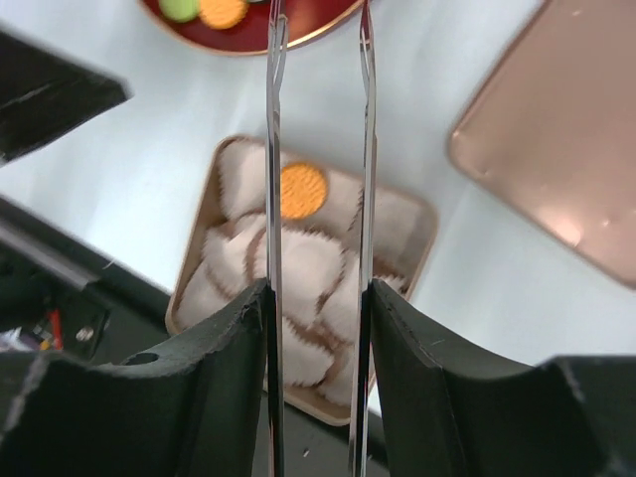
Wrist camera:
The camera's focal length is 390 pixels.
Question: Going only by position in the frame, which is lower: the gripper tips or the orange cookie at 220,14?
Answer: The gripper tips.

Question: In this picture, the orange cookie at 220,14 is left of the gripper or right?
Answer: Left.

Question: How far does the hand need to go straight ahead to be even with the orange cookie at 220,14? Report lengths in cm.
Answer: 29.0 cm.

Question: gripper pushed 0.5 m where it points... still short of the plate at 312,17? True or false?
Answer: False.

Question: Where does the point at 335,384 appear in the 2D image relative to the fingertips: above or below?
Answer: Below.

